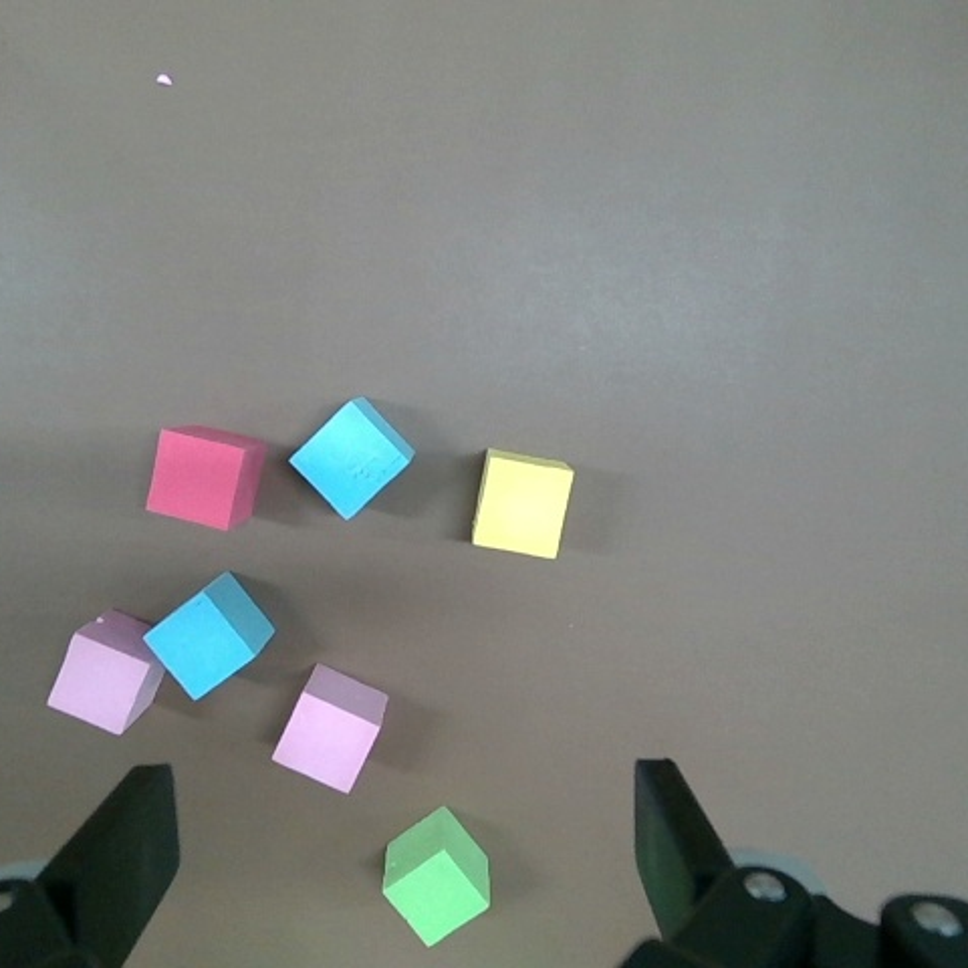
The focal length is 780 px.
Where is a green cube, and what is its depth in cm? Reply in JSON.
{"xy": [436, 874], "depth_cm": 58.8}
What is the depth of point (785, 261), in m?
0.56
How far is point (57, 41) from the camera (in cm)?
55.4
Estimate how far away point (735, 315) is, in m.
0.57
